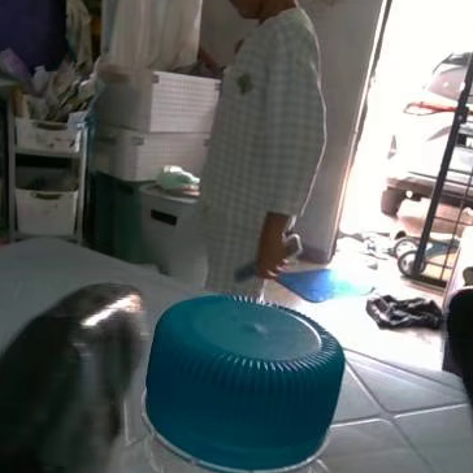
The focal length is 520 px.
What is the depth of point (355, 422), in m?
0.420
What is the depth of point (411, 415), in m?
0.441
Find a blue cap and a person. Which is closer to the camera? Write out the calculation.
Blue cap: at (243, 377), depth ≈ 7.9 cm
Person: at (263, 135), depth ≈ 103.7 cm
Comparison: 7.9 < 103.7
Closer to the camera: blue cap
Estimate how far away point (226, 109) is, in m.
1.079
